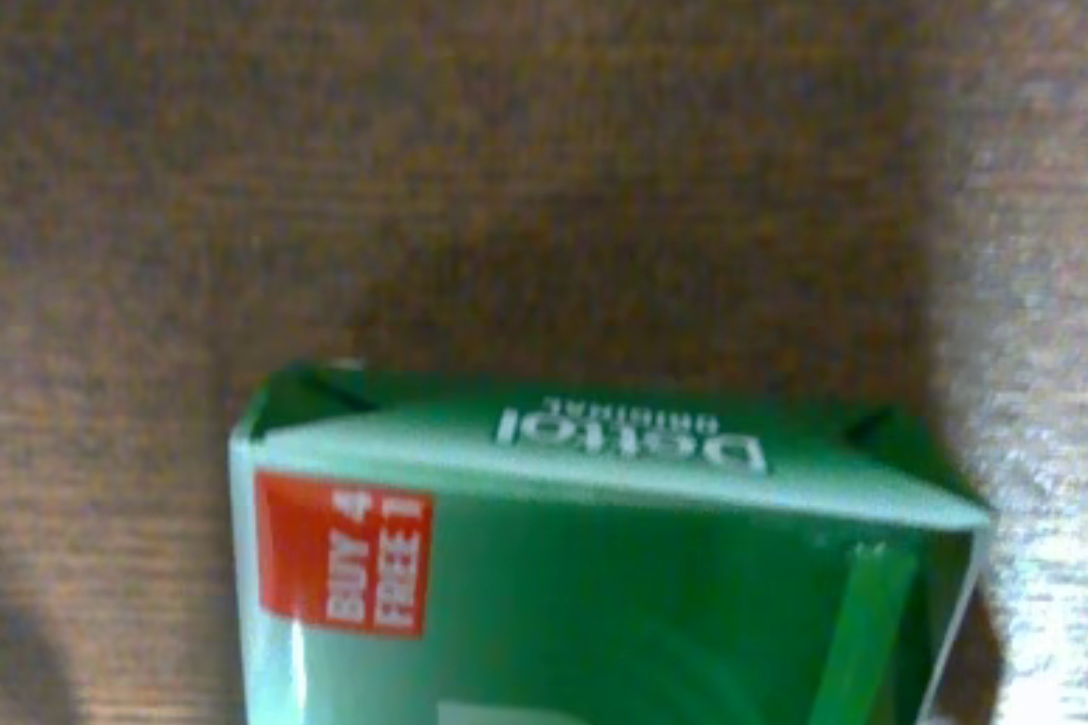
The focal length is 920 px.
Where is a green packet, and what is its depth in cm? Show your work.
Location: (605, 594)
Endpoints: (245, 673), (937, 673)
Size in pixels = 937 - 245 = 692 px
Physical size ~ 5.2 cm
Depth = focal length * physical size / size in pixels = 920 * 5.2 / 692 = 6.9 cm
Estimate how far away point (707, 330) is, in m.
0.084
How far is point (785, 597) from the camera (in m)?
0.065
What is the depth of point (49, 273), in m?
0.082
